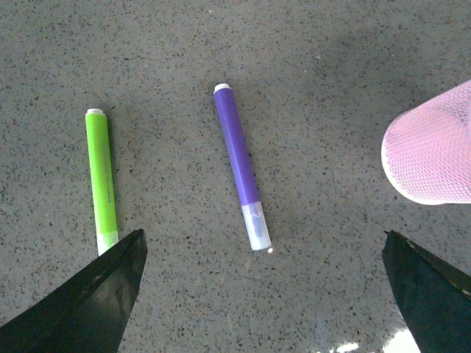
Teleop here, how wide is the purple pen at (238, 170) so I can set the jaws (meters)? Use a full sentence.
Edge to edge, the purple pen at (238, 170) spans 0.015 m.
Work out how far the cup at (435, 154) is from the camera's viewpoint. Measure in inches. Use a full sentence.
The distance between the lens and the cup at (435, 154) is 7.1 in.
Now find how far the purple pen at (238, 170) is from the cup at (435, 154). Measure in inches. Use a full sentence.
A string stretched from the cup at (435, 154) to the purple pen at (238, 170) would measure 5.1 in.
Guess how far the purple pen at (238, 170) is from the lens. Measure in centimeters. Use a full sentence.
The z-distance from the camera to the purple pen at (238, 170) is 22.4 cm.
